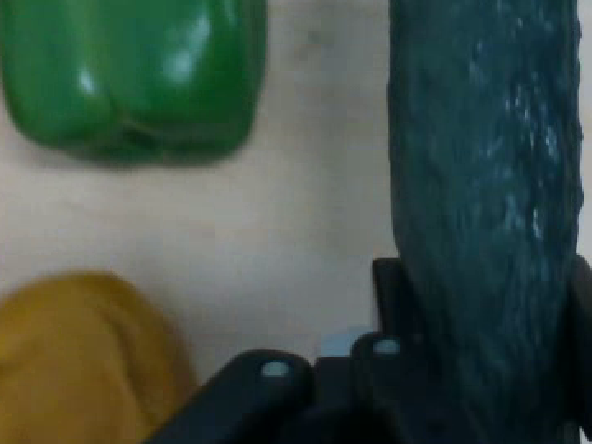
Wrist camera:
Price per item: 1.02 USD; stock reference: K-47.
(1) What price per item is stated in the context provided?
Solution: 1.02 USD
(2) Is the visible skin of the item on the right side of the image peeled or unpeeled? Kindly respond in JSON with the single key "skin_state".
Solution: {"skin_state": "unpeeled"}
(3) Pixel (541, 17) is how far from the camera?
Solution: 16.9 centimeters
(4) From where this photo was taken, how far away is pixel (469, 168)?
Solution: 16.8 centimeters
(5) Can you tell if pixel (369, 388) is closer to the camera than pixel (589, 420)? Reply YES or NO.
Solution: YES
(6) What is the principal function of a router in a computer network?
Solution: A router forwards data packets between different computer networks.
(7) The cucumber at (484, 138) — depth?
Solution: 16.8 centimeters
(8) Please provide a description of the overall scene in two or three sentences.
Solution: A glossy green bell pepper, a dark green cucumber and a rounded yellow-orange object are seen against a pale surface. The black fingers of a gripper are visible along the bottom, adjacent to the cucumber. The image is somewhat blurred, and all of the items extend beyond the frame.
